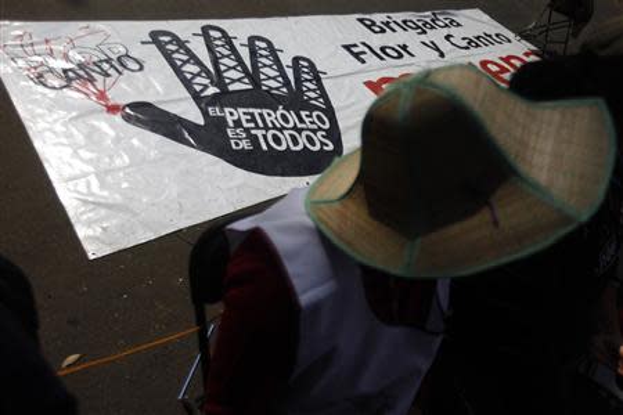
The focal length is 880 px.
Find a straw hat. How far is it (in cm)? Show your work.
Location: (464, 176)
Edges: (309, 209), (614, 143)
Apparent size = √((614 − 309)² + (209 − 143)²) = 312 px
True size ≈ 40.0 cm
Distance = focal length × true size ÷ apparent size = 880 × 40.0 ÷ 312 = 112.8 cm
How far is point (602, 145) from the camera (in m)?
1.203
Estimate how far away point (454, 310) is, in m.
1.219
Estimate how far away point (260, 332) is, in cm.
114.8
